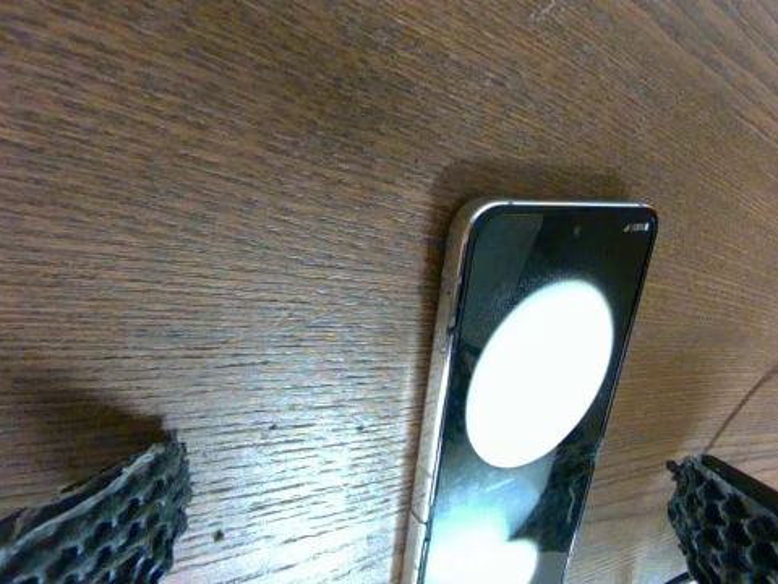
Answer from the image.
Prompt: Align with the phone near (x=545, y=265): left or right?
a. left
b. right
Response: b

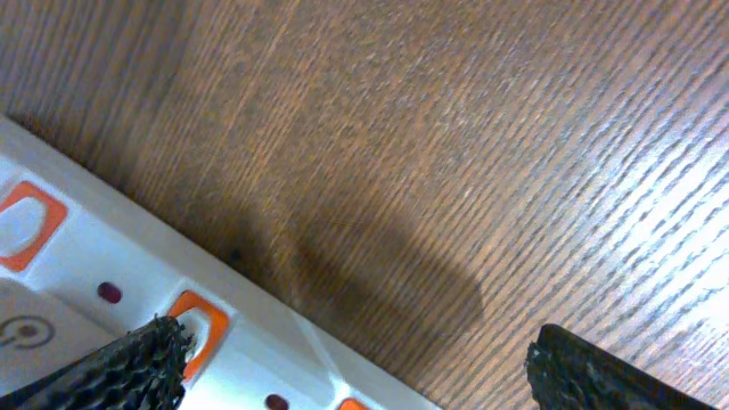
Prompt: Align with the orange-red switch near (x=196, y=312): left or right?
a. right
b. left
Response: b

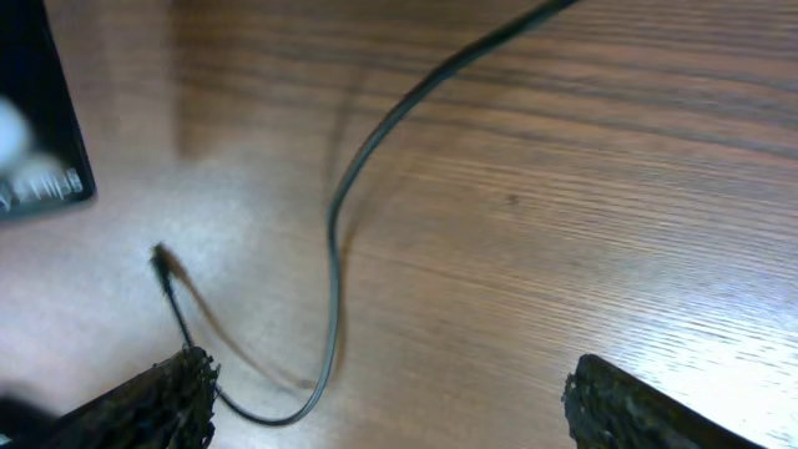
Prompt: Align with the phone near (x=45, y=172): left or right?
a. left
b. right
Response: a

